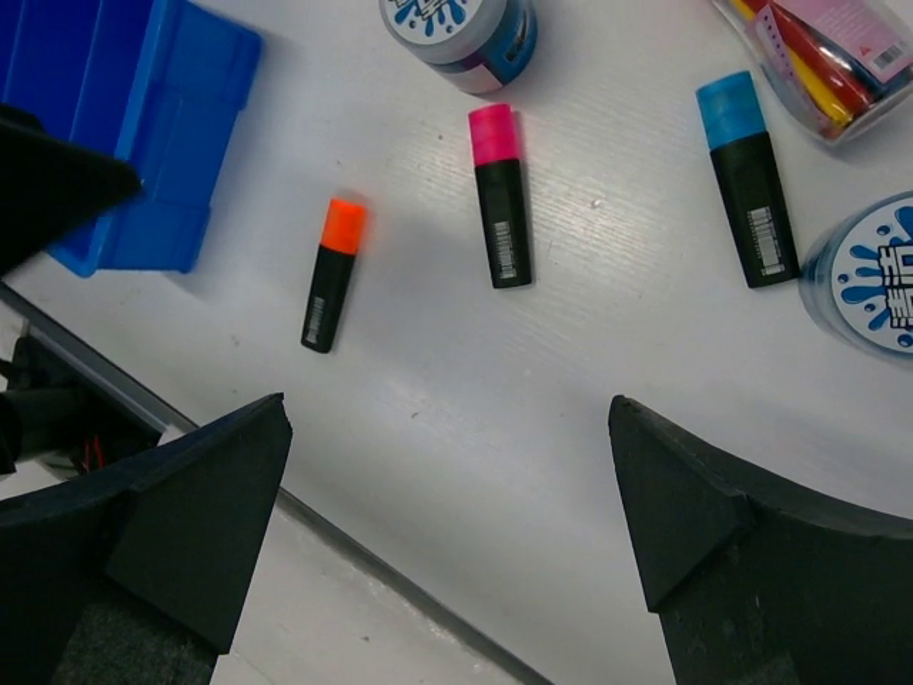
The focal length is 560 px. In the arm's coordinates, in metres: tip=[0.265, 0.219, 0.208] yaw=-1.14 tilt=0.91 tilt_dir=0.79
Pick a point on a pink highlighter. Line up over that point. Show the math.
Pink highlighter: pixel (492, 124)
Where the gripper would land: (598, 359)
Error right in the picture ≈ -0.057 m
Error up in the picture ≈ 0.135 m
Picture right, in the arm's axes = (cos(yaw), sin(yaw)) = (cos(-1.14), sin(-1.14)) = (0.418, -0.909)
Picture up, in the arm's axes = (-sin(yaw), cos(yaw)) = (0.909, 0.418)
Move = error right × picture right + error up × picture up = -0.057 × (0.418, -0.909) + 0.135 × (0.909, 0.418) = (0.099, 0.108) m
New position = tip + move = (0.265, 0.219) + (0.099, 0.108) = (0.364, 0.327) m
Length of the move = √(0.099² + 0.108²) = 0.147 m
Lined up to begin with (within 0.02 m)? 0.147 ≥ 0.02, so no
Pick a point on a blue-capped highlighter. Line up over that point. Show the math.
Blue-capped highlighter: pixel (731, 107)
Where the gripper would land: (598, 359)
Error right in the picture ≈ 0.068 m
Error up in the picture ≈ 0.127 m
Picture right, in the arm's axes = (cos(yaw), sin(yaw)) = (cos(-1.14), sin(-1.14)) = (0.418, -0.909)
Picture up, in the arm's axes = (-sin(yaw), cos(yaw)) = (0.909, 0.418)
Move = error right × picture right + error up × picture up = 0.068 × (0.418, -0.909) + 0.127 × (0.909, 0.418) = (0.144, -0.009) m
New position = tip + move = (0.265, 0.219) + (0.144, -0.009) = (0.409, 0.210) m
Length of the move = √(0.144² + (-0.009)²) = 0.144 m
Lined up to begin with (within 0.02 m)? 0.144 ≥ 0.02, so no
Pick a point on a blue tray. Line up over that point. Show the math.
Blue tray: pixel (144, 82)
Where the gripper would land: (598, 359)
Error right in the picture ≈ -0.256 m
Error up in the picture ≈ 0.168 m
Picture right, in the arm's axes = (cos(yaw), sin(yaw)) = (cos(-1.14), sin(-1.14)) = (0.418, -0.909)
Picture up, in the arm's axes = (-sin(yaw), cos(yaw)) = (0.909, 0.418)
Move = error right × picture right + error up × picture up = -0.256 × (0.418, -0.909) + 0.168 × (0.909, 0.418) = (0.046, 0.303) m
New position = tip + move = (0.265, 0.219) + (0.046, 0.303) = (0.311, 0.522) m
Length of the move = √(0.046² + 0.303²) = 0.306 m
Lined up to begin with (within 0.02 m)? 0.306 ≥ 0.02, so no
